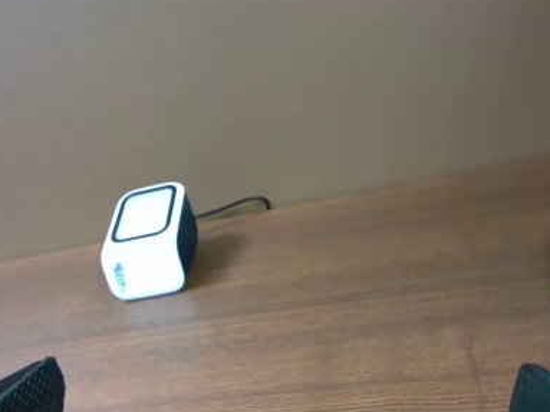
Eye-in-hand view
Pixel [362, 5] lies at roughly 53 centimetres from the camera.
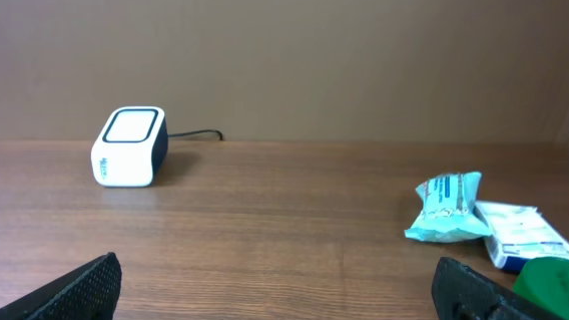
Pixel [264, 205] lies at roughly 44 centimetres from the camera.
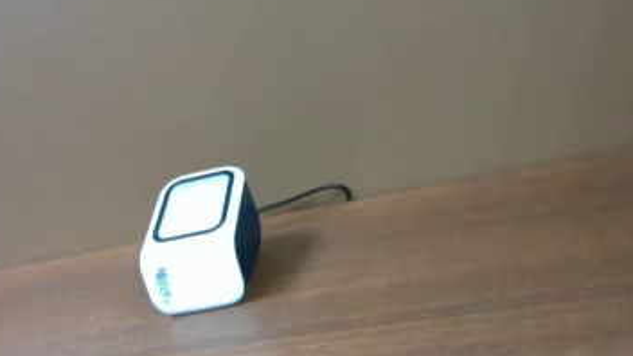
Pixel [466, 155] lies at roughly 61 centimetres from the camera.
